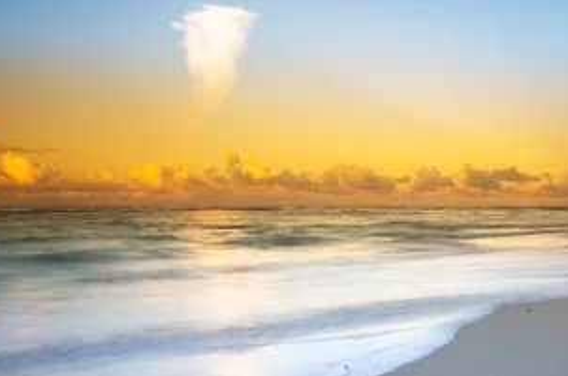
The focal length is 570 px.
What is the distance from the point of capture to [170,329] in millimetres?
9963

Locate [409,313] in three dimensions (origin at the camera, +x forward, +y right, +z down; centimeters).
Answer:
(959, 216, 217)

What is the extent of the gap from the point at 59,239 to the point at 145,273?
72.7 ft

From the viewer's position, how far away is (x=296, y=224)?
6611 cm

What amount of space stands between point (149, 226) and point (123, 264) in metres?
38.3

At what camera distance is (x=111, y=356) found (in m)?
8.31

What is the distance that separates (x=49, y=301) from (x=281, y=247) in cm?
2000

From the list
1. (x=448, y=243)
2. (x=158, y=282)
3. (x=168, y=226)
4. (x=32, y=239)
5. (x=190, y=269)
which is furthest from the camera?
(x=168, y=226)

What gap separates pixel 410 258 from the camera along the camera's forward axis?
889 inches

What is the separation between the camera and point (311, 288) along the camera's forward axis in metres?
14.4

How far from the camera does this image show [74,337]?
32.7ft

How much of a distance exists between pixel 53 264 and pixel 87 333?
16867 mm

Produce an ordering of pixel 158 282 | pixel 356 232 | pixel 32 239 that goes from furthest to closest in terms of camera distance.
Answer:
pixel 356 232 → pixel 32 239 → pixel 158 282

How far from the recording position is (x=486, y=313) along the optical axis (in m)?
8.39

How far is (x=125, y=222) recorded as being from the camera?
70786 millimetres

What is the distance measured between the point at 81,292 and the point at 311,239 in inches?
998

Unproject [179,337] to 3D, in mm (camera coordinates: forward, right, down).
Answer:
(9196, -1560, 2331)

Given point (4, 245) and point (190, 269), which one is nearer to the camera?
point (190, 269)

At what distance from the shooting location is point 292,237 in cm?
4316

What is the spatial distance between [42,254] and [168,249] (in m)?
6.35

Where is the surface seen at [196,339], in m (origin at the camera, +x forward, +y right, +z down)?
(8.90, -1.27, 2.30)

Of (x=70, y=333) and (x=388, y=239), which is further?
(x=388, y=239)
